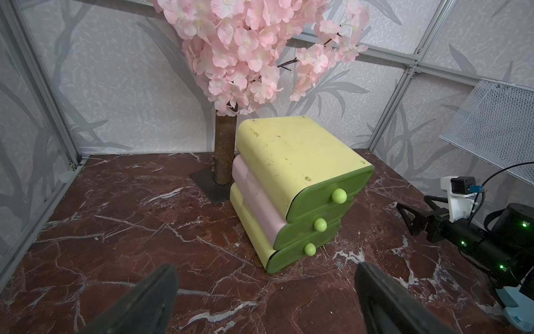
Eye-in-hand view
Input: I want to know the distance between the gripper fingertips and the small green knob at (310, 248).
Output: 32.2cm.
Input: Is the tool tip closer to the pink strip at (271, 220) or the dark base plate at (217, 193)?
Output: The pink strip.
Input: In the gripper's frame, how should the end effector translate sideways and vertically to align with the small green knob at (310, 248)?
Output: 9.2cm right, then 22.7cm down.
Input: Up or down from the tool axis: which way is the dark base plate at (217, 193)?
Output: Down.
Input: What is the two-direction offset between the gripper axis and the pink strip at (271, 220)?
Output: 1.0cm right, then 13.5cm down.
